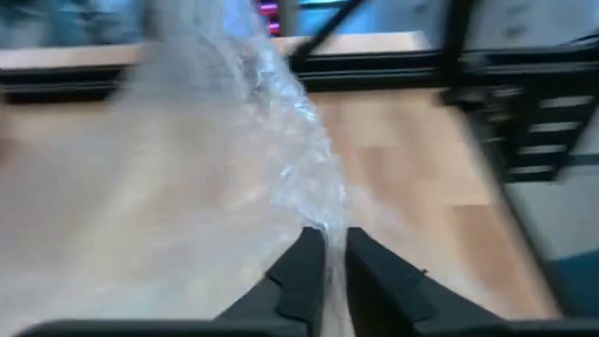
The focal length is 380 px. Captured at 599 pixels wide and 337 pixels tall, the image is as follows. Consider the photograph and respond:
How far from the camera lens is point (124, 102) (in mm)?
534

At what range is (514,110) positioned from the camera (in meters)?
0.536

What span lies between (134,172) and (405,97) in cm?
35.6

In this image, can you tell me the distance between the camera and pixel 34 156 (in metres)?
0.462

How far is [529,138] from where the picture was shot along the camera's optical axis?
1.840 feet

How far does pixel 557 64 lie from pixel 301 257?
57.4 cm

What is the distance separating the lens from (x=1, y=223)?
1.257 feet

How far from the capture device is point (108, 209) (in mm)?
388

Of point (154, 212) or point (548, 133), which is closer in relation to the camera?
point (154, 212)

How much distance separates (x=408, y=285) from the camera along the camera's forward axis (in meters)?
0.069

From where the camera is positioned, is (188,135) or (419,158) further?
(188,135)

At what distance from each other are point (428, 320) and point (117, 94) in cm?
57.6

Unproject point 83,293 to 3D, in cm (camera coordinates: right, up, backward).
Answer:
(-18.6, -10.8, -31.8)

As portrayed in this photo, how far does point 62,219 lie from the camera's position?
0.383m

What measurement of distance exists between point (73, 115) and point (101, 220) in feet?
0.735

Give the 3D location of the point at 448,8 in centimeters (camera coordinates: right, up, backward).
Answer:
(18.0, 19.2, -45.6)

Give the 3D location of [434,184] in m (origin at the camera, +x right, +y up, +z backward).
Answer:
(0.140, -0.016, -0.387)

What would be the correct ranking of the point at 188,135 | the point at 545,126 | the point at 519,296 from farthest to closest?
the point at 545,126 > the point at 188,135 > the point at 519,296

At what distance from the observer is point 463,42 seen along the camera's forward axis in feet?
1.546

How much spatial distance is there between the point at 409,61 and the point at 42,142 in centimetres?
50.4

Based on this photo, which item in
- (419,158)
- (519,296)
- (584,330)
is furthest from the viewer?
(419,158)

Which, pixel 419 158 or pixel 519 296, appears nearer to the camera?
pixel 519 296

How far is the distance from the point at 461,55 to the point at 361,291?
480 millimetres
